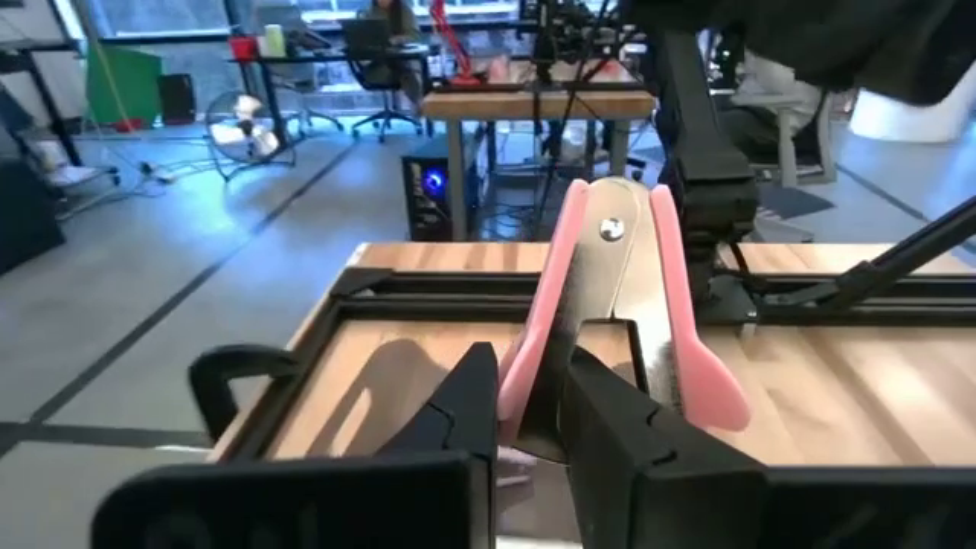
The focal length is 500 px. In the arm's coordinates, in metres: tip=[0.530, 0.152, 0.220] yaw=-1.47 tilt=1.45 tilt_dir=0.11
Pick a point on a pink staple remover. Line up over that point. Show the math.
Pink staple remover: pixel (619, 298)
Where the gripper would land: (536, 365)
Offset right in the picture ~ 0.017 m
Offset up in the picture ~ -0.001 m
Picture right, in the arm's axes = (cos(yaw), sin(yaw)) = (cos(-1.47), sin(-1.47)) = (0.101, -0.995)
Picture up, in the arm's axes = (-sin(yaw), cos(yaw)) = (0.995, 0.101)
Move = offset right * picture right + offset up * picture up = 0.017 * (0.101, -0.995) + (-0.001) * (0.995, 0.101) = (0.001, -0.017) m
New position = tip + move = (0.530, 0.152) + (0.001, -0.017) = (0.531, 0.135) m
Length of the move = sqrt(0.001**2 + (-0.017)**2) = 0.017 m
Lined up to begin with (within 0.02 m)? 0.017 < 0.02, so yes
